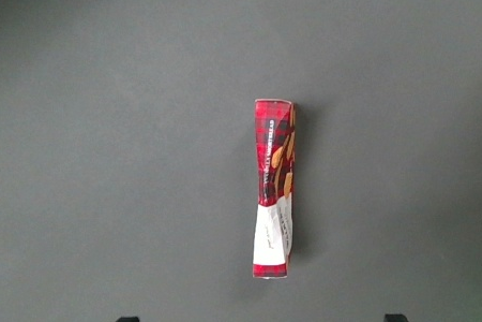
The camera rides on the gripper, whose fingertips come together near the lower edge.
<question>Distance of the red cookie box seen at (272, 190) from the gripper fingertips (inches)? Leave out the unit.</question>
<answer>12.7</answer>
